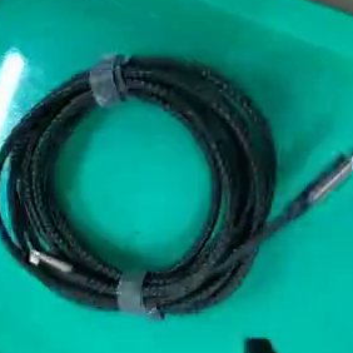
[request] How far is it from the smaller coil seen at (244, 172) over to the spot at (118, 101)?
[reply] About 2.6 inches, straight-line.
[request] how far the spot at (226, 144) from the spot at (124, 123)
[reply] Best guess: 2.4 inches.
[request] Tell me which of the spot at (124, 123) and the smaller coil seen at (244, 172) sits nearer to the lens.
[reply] The smaller coil seen at (244, 172) is closer to the camera.
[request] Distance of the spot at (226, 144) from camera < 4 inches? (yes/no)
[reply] no
